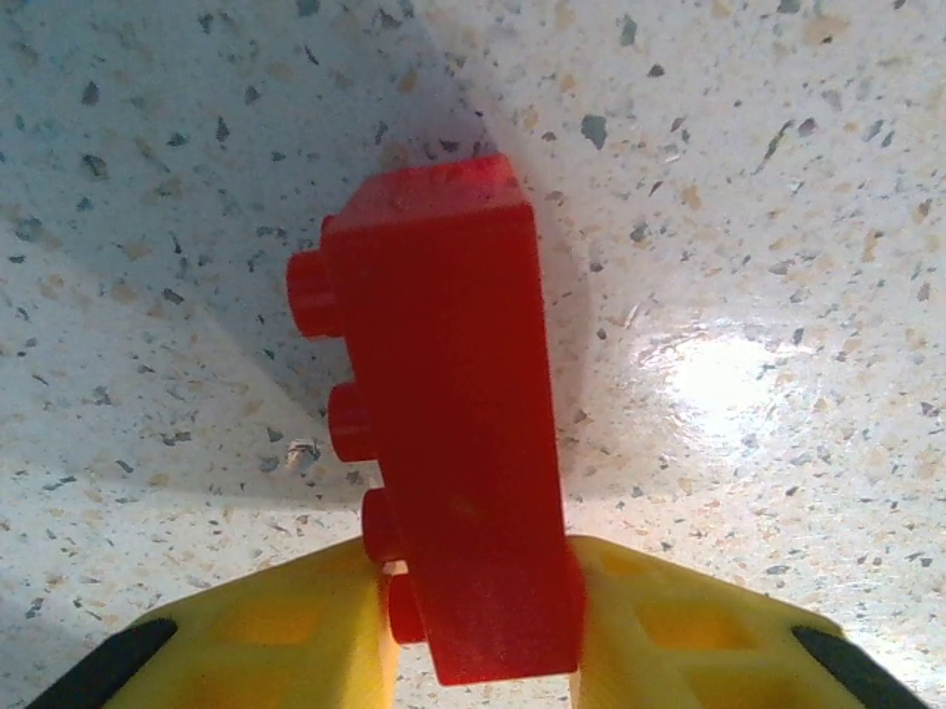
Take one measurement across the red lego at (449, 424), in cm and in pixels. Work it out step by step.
Actual size ≈ 2.6 cm
Opposite edges: (332, 439), (552, 411)
Size in the image = √((552 - 332)² + (439 - 411)²) = 222 px
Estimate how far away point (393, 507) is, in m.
0.069
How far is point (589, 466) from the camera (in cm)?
10.0
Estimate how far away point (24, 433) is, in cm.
9.5
